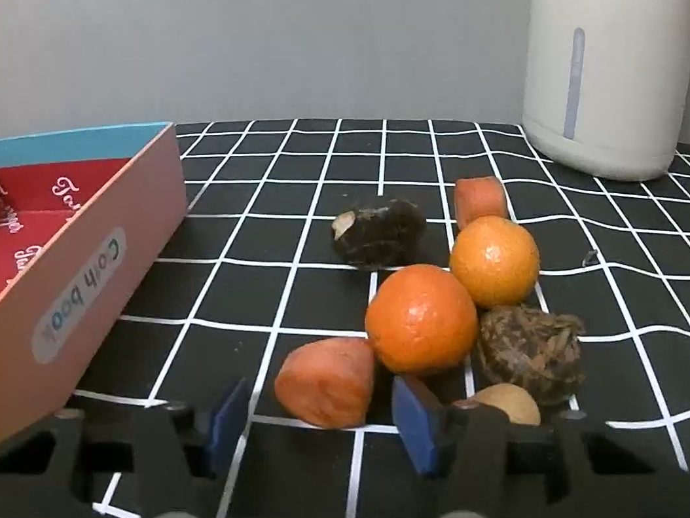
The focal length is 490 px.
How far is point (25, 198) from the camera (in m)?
0.292
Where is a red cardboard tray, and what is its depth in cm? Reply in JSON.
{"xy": [91, 284], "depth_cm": 18.0}
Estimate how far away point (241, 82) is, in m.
0.441
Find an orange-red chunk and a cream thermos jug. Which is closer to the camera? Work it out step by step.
Orange-red chunk: pixel (326, 382), depth: about 14.1 cm
Cream thermos jug: pixel (611, 2), depth: about 23.0 cm
Depths: 14.1 < 23.0
Closer to the camera: orange-red chunk
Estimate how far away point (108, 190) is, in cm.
18.8
